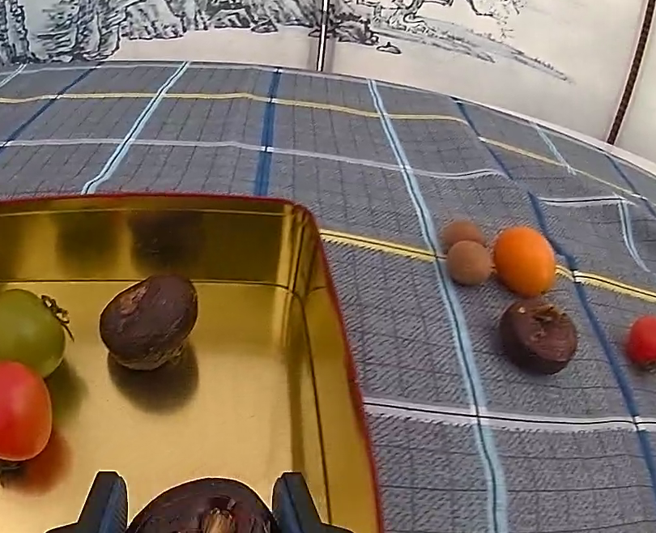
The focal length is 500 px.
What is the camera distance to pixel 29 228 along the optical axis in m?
0.19

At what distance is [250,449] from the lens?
6.74 inches

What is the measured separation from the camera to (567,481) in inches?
7.27

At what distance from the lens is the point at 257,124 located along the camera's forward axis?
0.40 metres

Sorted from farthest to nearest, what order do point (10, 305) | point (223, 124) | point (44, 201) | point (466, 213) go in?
point (223, 124)
point (466, 213)
point (44, 201)
point (10, 305)

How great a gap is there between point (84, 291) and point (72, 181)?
0.372 feet

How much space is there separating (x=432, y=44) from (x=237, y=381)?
0.63 meters

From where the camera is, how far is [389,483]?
0.17 metres

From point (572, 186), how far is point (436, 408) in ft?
1.02

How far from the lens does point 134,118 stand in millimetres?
387

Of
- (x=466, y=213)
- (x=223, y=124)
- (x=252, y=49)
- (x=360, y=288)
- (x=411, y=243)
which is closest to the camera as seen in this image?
(x=360, y=288)

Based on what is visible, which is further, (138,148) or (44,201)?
(138,148)

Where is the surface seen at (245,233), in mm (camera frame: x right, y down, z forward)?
(-35, -14, 216)

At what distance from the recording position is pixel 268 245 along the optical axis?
22.1 cm

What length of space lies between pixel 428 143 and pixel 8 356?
1.209 feet

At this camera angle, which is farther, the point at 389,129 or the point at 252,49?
the point at 252,49

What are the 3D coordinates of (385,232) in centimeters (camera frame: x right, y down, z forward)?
(3.5, -2.1, 30.1)

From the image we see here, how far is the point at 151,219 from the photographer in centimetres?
20.6

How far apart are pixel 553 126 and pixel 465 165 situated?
301 mm

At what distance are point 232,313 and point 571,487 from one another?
171 millimetres

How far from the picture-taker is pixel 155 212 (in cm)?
20.4

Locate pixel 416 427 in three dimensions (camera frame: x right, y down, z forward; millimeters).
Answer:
(38, 63, 193)
